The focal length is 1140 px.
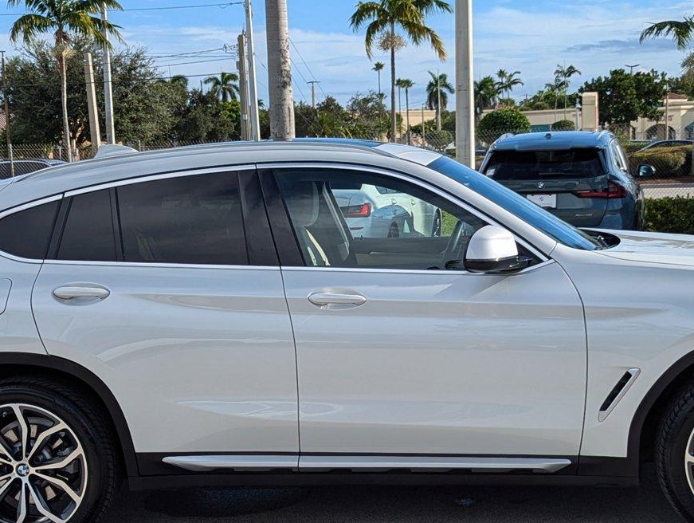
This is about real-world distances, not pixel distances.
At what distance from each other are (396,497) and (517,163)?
6.60m

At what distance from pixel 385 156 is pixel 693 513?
1.96 metres

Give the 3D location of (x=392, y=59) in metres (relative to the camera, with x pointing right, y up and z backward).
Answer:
(1.54, 6.80, -39.00)

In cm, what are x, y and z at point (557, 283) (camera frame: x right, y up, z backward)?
(85, -9, -457)

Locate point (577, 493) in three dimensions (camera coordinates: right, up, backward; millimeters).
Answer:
(1119, -1127, -5445)

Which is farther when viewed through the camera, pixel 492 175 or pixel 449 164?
pixel 492 175

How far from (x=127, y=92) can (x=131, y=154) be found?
49078 mm

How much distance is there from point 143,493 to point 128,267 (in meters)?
1.47

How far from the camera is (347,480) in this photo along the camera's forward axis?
15.5 ft

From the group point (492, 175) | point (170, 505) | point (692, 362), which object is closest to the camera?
point (692, 362)

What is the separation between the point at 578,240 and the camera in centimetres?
498

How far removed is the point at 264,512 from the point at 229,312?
1.22 meters

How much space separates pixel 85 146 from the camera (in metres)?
55.2

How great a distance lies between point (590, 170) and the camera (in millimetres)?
11417

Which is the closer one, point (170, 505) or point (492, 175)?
point (170, 505)

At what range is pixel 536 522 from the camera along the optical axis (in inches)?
199

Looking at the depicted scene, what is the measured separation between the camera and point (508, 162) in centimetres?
1159

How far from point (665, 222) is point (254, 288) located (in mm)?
13022

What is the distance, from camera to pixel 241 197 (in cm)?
487

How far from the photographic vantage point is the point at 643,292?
4.54 metres

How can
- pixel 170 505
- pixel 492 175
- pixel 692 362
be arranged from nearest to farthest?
1. pixel 692 362
2. pixel 170 505
3. pixel 492 175

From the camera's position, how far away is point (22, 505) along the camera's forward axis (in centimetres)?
480

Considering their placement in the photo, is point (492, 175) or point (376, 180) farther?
point (492, 175)
